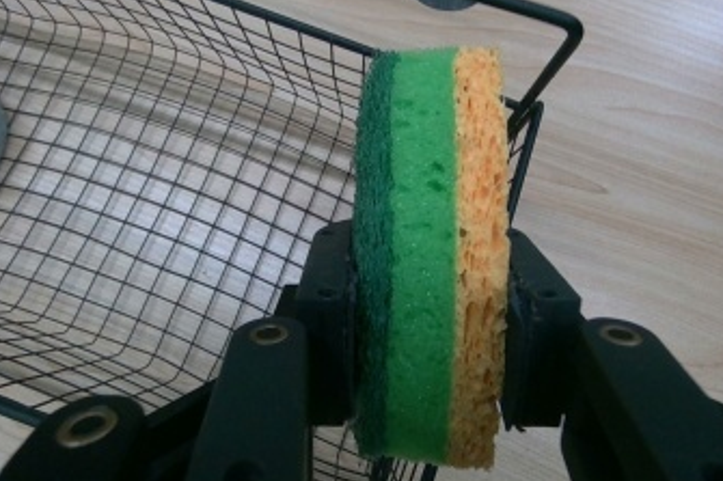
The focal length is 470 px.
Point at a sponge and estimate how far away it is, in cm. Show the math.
Location: (430, 223)
Opposite edges: (355, 257), (508, 257)
Size in pixels = 508 - 355 = 153 px
Real size ≈ 2.6 cm
Distance = focal length · real size / size in pixels = 470 · 2.6 / 153 = 8.0 cm
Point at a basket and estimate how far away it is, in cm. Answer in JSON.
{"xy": [126, 246], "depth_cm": 21.6}
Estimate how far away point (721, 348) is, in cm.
21.5
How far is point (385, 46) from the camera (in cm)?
25.0
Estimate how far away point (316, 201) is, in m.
0.226
